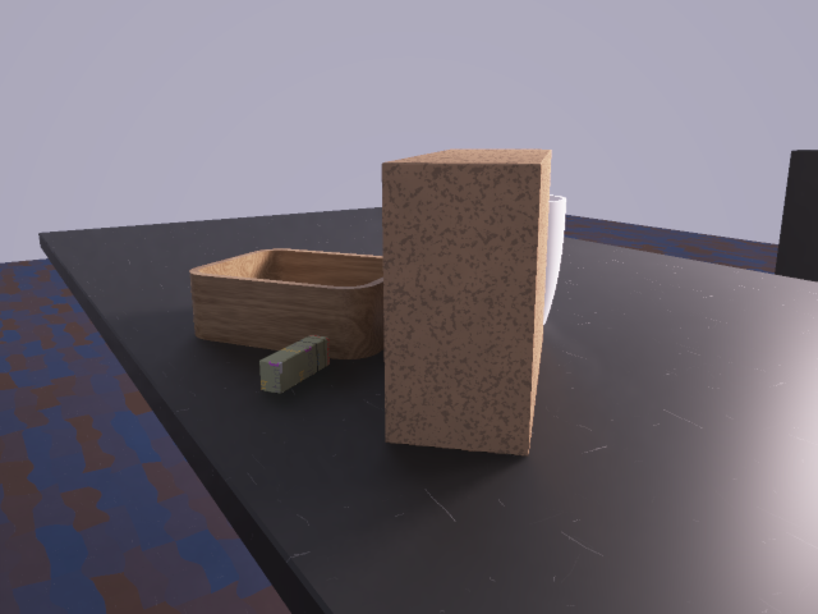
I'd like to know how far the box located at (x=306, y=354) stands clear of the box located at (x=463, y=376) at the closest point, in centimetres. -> around 8.3 centimetres
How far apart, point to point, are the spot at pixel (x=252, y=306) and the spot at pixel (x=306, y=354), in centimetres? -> around 10.3 centimetres
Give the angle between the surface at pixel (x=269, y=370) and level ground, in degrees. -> around 90 deg
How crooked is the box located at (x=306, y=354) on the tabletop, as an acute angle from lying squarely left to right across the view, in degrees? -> around 66 deg
